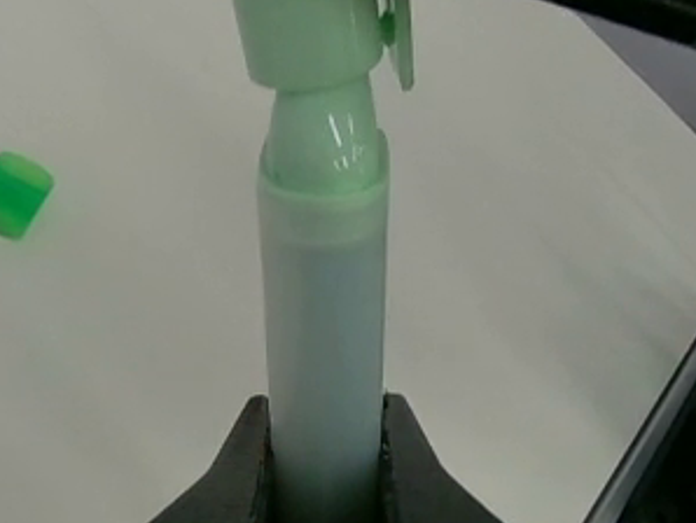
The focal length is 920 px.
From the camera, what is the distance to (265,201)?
0.097 meters

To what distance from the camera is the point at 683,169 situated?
0.662m

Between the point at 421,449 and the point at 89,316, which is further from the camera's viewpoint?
the point at 89,316

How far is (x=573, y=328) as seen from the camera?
51.7cm

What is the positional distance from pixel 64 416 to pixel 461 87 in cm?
34.2

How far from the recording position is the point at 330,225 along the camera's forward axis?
3.70 inches

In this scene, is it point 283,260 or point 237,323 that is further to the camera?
point 237,323

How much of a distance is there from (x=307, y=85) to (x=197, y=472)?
302 millimetres

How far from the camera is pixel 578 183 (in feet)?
1.940

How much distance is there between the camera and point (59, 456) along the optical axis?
0.344 m

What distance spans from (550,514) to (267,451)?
0.352m

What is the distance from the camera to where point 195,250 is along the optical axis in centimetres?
42.4

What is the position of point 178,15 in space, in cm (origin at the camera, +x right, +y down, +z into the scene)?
(-9.2, -13.3, 50.2)

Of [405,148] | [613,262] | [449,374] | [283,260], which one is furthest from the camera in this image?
[613,262]

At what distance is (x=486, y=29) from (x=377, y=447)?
0.563m

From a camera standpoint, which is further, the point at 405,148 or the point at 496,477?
the point at 405,148

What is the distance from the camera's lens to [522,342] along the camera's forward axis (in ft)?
1.614

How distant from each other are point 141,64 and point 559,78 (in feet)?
1.019

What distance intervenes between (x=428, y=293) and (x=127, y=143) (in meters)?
0.169

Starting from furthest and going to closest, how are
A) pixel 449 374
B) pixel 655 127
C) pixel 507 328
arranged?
pixel 655 127 > pixel 507 328 > pixel 449 374

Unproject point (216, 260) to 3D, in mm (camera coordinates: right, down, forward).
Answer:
(-61, 0, 426)

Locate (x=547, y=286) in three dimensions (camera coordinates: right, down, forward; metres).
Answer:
(0.114, 0.014, 0.526)

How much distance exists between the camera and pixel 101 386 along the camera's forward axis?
0.366 meters
